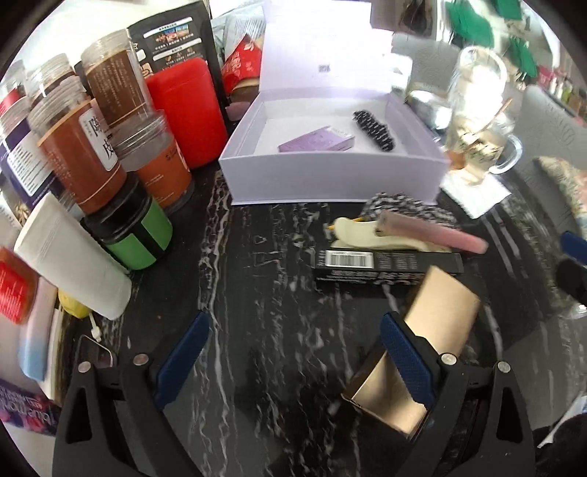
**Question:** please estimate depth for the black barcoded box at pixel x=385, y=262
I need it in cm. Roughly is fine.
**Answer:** 15 cm

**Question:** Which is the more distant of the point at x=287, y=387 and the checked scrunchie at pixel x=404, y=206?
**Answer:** The checked scrunchie at pixel x=404, y=206

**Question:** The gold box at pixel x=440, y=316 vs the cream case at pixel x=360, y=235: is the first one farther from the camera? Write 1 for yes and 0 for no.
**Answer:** 0

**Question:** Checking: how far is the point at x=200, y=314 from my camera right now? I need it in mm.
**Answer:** 101 mm

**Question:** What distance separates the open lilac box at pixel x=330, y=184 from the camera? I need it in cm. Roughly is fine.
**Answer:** 20 cm

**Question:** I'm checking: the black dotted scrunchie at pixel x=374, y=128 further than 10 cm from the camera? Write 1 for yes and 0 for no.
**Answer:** 1

